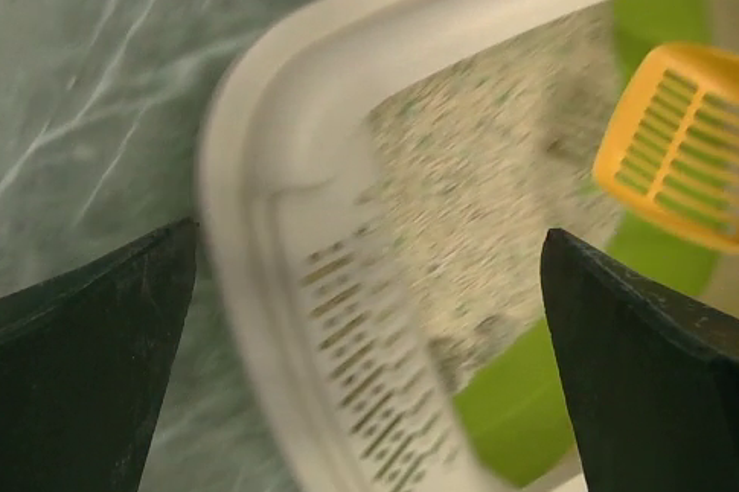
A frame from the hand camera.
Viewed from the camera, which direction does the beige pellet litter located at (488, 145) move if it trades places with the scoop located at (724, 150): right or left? Right
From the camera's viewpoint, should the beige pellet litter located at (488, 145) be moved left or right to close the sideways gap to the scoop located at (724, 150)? Right
